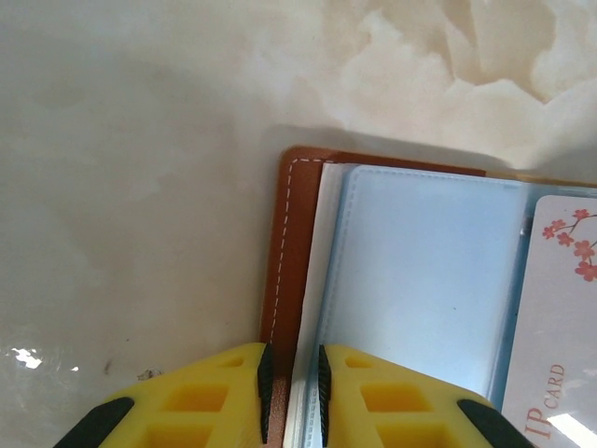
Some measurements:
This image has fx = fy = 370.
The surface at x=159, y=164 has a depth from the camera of 0.081 metres.
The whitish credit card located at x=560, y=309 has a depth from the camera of 0.100 metres.
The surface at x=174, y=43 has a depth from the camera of 0.077 metres.
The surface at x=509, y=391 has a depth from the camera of 0.106 metres.
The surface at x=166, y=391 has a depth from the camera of 0.067 metres.
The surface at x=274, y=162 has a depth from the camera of 0.088 metres.
